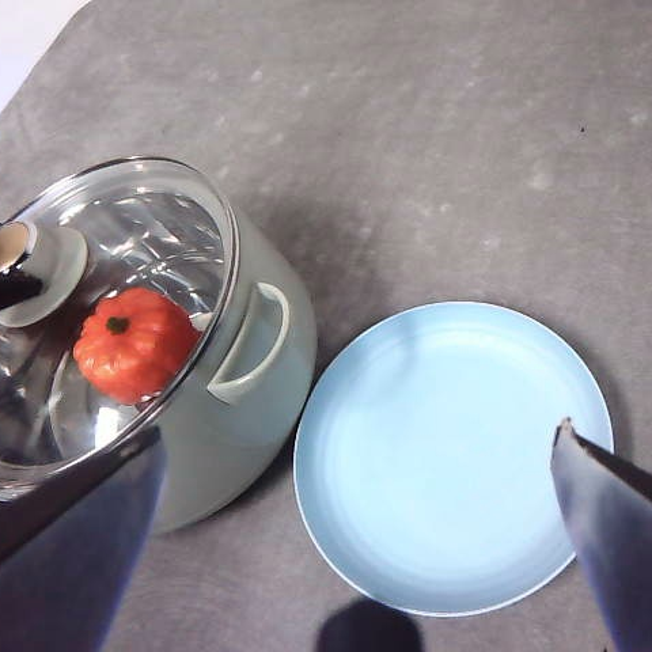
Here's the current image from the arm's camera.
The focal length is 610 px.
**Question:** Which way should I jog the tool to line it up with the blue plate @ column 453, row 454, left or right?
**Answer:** right

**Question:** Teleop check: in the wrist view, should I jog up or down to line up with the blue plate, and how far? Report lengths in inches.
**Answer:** down: 6 inches

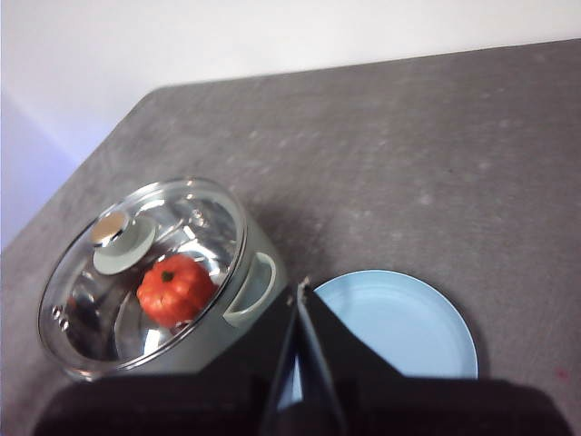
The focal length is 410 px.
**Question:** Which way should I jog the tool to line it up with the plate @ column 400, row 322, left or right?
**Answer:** right

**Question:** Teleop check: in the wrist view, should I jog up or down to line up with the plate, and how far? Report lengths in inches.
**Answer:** down: 7 inches

